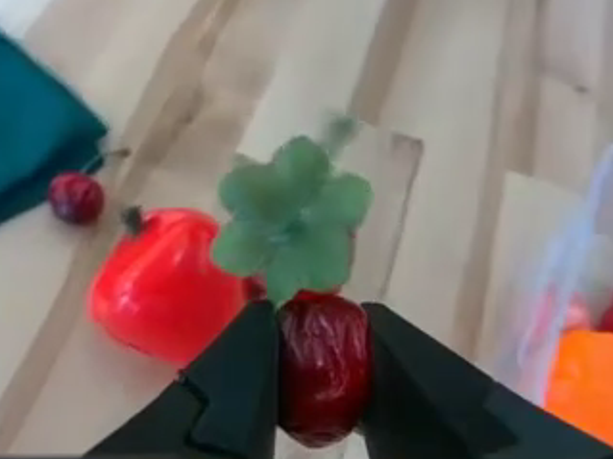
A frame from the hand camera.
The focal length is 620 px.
width of the small red berry at column 73, row 193 - 2.2 cm
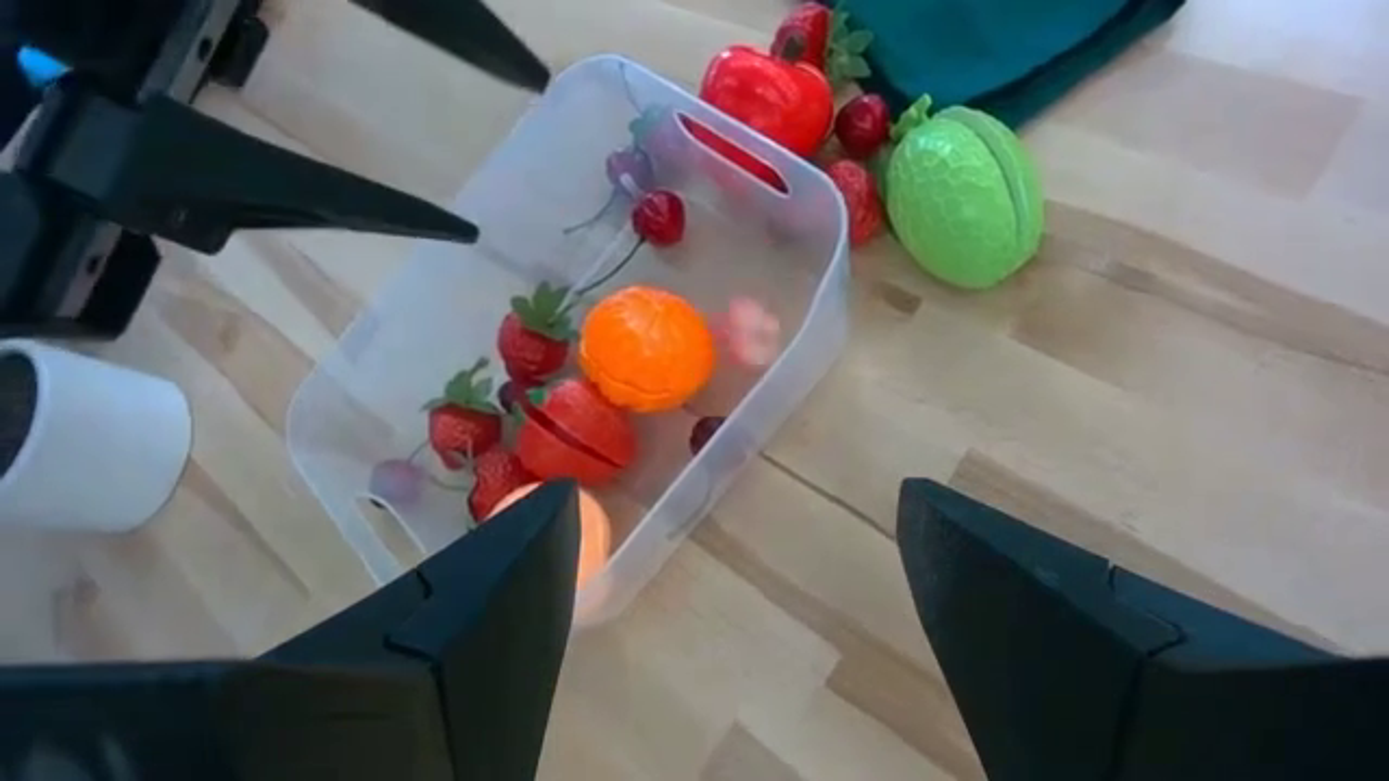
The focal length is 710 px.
width of the orange ball at column 647, row 337 - 5.0 cm
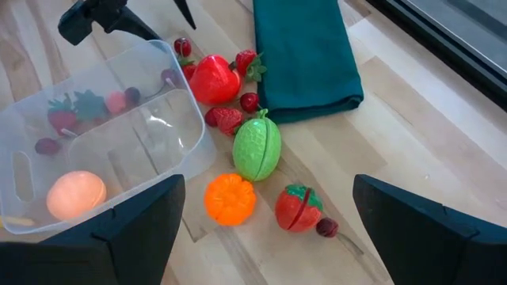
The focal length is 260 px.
width of the strawberry at column 227, row 115 - 2.9 cm
